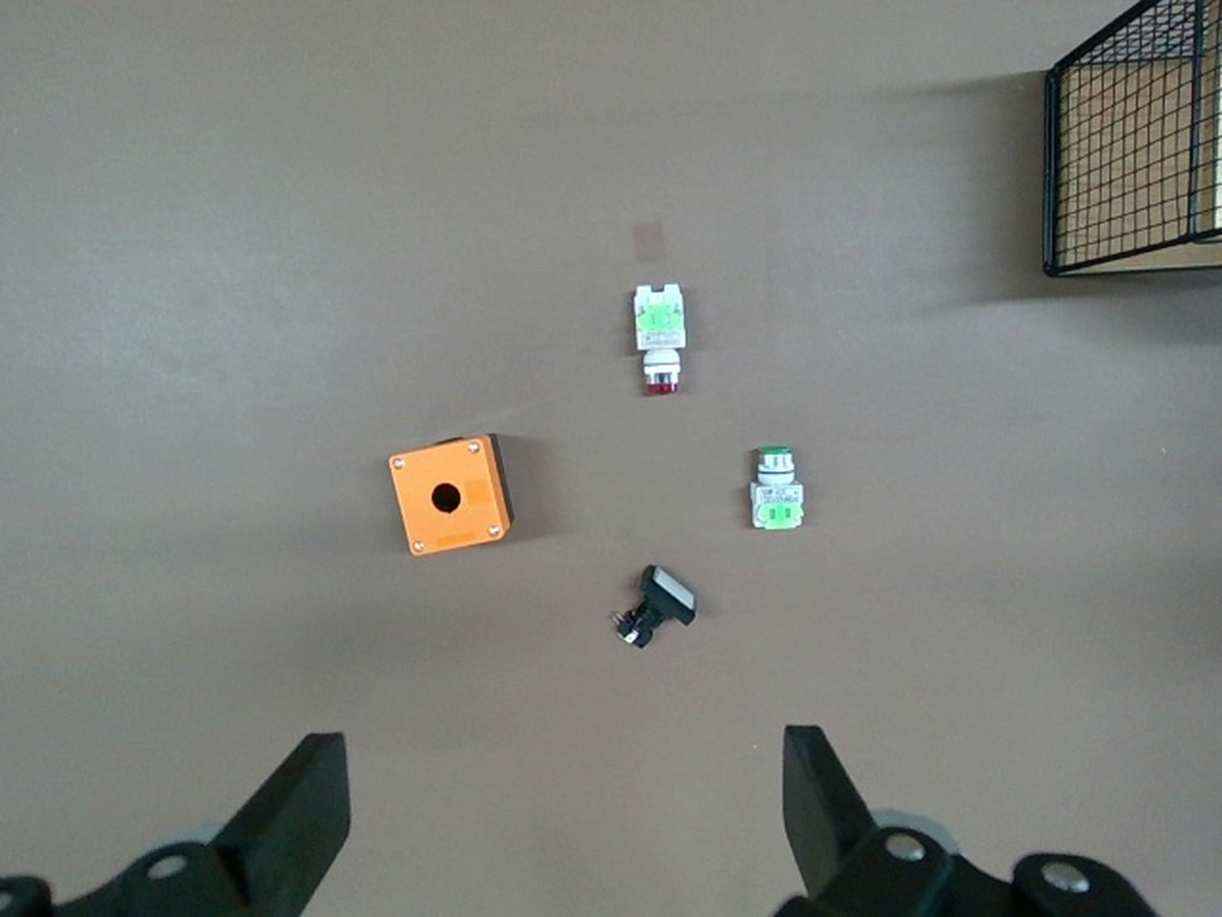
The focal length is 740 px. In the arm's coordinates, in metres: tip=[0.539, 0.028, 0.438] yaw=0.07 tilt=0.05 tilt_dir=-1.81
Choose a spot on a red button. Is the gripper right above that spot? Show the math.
Red button: pixel (661, 341)
Where the gripper would land: (613, 469)
Offset right in the picture ≈ 0.040 m
Offset up in the picture ≈ 0.101 m
Picture right, in the arm's axes = (cos(yaw), sin(yaw)) = (cos(0.07), sin(0.07)) = (0.998, 0.070)
Picture up, in the arm's axes = (-sin(yaw), cos(yaw)) = (-0.070, 0.998)
Move = offset right × picture right + offset up × picture up = 0.040 × (0.998, 0.070) + 0.101 × (-0.070, 0.998) = (0.033, 0.104) m
New position = tip + move = (0.539, 0.028) + (0.033, 0.104) = (0.572, 0.132) m
Length of the move = √(0.033² + 0.104²) = 0.109 m
Lined up (within 0.02 m)? 0.109 ≥ 0.02, so no
